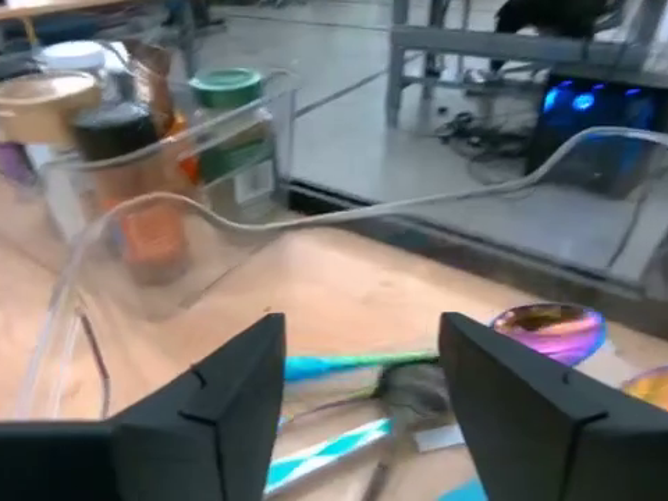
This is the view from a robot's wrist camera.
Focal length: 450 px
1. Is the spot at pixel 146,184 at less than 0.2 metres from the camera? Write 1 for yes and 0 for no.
0
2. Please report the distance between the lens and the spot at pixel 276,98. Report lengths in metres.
Around 0.279 metres.
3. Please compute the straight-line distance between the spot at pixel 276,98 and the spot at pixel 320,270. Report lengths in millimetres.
I get 114 millimetres.
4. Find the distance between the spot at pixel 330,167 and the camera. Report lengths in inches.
The depth is 91.3 inches.
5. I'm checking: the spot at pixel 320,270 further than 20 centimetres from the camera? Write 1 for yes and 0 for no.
1
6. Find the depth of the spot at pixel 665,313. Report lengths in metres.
Approximately 0.250 metres.
